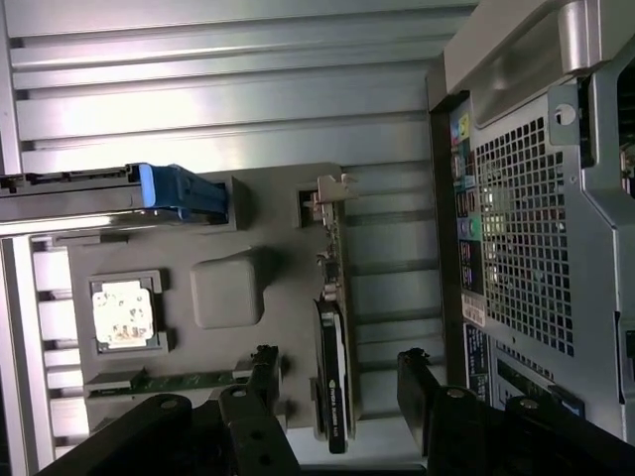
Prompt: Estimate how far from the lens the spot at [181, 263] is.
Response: 0.305 metres.

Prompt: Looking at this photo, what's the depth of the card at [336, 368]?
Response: Approximately 0.236 metres.

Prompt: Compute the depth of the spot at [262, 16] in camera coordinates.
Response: Its depth is about 0.304 metres.

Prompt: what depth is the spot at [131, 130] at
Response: Roughly 0.309 metres from the viewpoint.

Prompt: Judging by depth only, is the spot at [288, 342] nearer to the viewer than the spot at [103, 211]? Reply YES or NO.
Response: NO

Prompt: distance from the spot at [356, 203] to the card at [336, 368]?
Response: Around 0.133 metres, point to point.

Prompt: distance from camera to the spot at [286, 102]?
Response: That's 0.308 metres.

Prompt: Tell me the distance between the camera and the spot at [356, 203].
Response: Looks like 0.312 metres.

